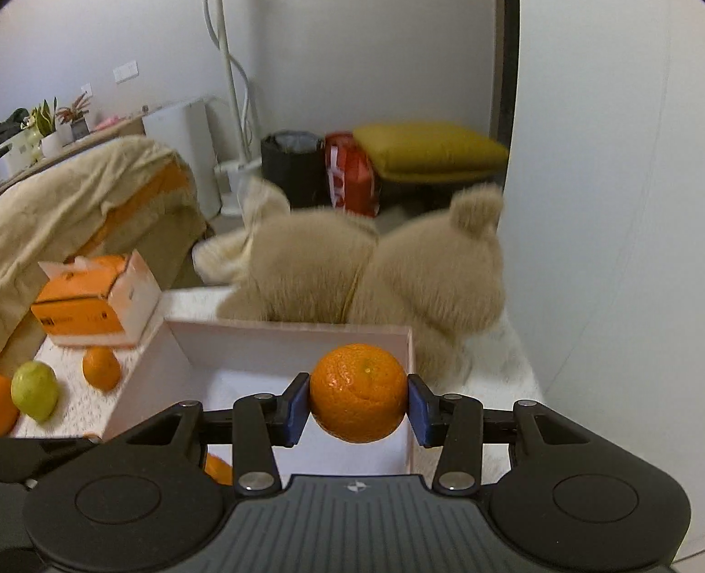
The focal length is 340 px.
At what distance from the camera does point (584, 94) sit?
371mm

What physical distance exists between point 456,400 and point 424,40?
5.630 feet

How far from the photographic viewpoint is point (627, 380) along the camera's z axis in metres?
0.343

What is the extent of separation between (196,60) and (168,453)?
182.9 cm

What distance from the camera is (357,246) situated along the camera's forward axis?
25.8 cm

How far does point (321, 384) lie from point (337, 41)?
5.468 feet

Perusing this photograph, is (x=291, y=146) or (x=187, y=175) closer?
(x=187, y=175)

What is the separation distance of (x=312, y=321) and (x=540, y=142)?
58.4 cm

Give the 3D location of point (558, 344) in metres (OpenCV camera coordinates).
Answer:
(0.385, 0.106, 0.548)

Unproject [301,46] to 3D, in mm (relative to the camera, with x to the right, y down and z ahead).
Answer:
(-245, -1131, 1300)

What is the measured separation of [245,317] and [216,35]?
4.843ft

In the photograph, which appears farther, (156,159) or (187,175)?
(187,175)

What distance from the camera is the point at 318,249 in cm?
25.3

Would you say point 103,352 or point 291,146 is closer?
point 103,352

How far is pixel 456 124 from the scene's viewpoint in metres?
1.545

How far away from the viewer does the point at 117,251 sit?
51.2 cm

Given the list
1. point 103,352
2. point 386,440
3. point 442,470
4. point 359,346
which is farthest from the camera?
point 103,352

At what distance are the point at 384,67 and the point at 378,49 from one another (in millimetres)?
96

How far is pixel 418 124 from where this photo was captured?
1.418 m

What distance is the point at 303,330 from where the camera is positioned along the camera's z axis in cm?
22.5

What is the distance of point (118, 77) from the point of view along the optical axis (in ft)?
4.176

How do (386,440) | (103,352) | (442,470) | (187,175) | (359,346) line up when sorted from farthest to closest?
(187,175) > (103,352) > (386,440) > (359,346) > (442,470)

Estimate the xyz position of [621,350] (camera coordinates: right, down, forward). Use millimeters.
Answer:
(378, 86, 361)
